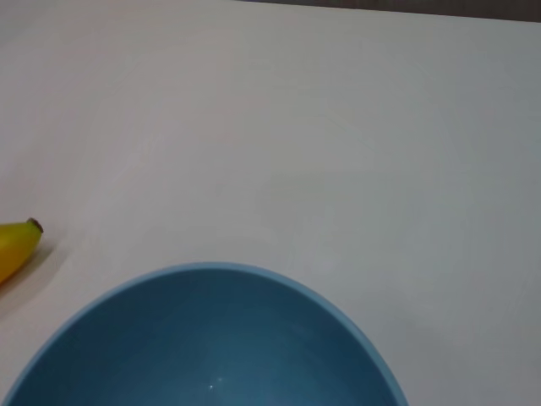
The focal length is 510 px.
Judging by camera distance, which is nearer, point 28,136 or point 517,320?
point 517,320

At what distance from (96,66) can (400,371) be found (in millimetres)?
437

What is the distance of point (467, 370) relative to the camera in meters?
0.28

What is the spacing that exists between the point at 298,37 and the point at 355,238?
25.0cm

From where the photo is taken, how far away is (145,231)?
387 millimetres

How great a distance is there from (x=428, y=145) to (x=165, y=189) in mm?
206

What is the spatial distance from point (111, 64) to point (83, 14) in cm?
12.4

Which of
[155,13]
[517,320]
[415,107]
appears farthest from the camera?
[155,13]

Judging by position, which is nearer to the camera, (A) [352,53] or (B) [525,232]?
(B) [525,232]

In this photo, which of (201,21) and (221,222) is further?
(201,21)

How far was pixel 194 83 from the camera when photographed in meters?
0.49

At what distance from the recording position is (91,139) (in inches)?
18.46

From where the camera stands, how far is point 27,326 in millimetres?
354

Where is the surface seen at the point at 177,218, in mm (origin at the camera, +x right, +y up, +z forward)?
(-75, -11, 388)

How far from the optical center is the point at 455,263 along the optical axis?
0.32 meters

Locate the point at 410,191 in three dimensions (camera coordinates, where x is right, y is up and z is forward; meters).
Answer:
(0.094, 0.009, 0.359)

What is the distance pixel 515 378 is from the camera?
0.27 meters

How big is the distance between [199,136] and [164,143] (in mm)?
32

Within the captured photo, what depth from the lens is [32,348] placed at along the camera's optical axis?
34.1 centimetres

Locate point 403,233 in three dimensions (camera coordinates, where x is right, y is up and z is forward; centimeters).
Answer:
(8.4, -2.0, 33.9)

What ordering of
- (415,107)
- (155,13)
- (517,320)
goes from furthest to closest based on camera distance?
(155,13)
(415,107)
(517,320)

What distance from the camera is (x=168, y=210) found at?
1.296 ft

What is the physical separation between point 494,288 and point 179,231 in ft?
0.71
